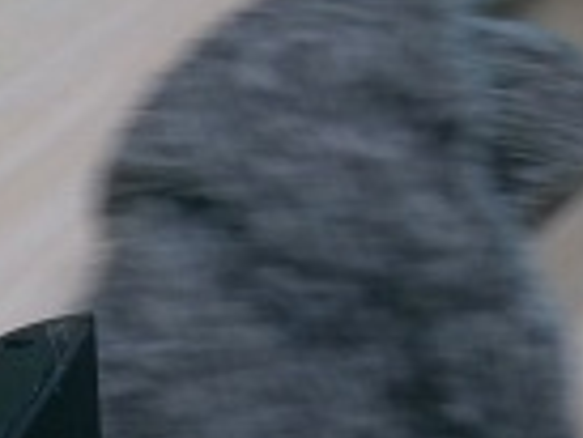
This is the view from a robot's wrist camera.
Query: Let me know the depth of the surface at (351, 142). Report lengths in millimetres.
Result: 180 millimetres
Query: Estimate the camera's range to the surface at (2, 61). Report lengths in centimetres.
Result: 28.0 centimetres
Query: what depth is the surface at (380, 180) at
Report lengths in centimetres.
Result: 17.5 centimetres
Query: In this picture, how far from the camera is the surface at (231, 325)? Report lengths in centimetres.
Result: 16.3 centimetres
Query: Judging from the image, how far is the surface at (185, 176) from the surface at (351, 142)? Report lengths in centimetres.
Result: 3.2 centimetres
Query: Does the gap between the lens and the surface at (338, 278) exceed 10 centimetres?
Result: Yep
